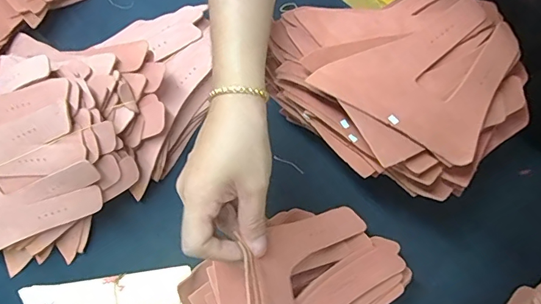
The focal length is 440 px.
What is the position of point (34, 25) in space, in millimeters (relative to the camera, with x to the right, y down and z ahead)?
(-277, -149, 505)

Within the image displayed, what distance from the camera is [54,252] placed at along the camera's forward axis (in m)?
0.46

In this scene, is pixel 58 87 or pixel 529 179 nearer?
pixel 58 87

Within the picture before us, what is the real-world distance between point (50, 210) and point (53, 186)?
0.03m

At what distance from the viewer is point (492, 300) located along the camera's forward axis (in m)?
0.46

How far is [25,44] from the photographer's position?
48.6 cm

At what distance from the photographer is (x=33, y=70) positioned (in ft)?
1.29

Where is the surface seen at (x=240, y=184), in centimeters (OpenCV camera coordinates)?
(-2.2, 2.3, 31.3)

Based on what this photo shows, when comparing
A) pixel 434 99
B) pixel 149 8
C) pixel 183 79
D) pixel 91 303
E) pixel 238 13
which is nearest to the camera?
pixel 238 13

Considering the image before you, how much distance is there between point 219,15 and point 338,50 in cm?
10.8

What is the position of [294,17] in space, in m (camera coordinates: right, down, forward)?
(0.020, -0.117, 0.389)

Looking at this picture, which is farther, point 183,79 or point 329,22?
point 183,79

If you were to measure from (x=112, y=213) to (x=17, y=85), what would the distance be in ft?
0.52

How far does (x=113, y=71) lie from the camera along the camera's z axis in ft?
1.37

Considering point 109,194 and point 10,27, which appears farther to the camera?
point 10,27

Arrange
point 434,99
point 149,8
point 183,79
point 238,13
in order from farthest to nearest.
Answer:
point 149,8 > point 183,79 > point 434,99 > point 238,13

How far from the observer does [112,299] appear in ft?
1.38

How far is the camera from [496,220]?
478 mm

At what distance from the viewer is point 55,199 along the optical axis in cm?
41.0

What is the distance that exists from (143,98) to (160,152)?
5.8 cm

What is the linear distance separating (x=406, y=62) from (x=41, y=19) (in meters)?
0.41

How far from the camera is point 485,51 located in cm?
40.4

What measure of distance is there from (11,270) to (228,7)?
0.36 metres
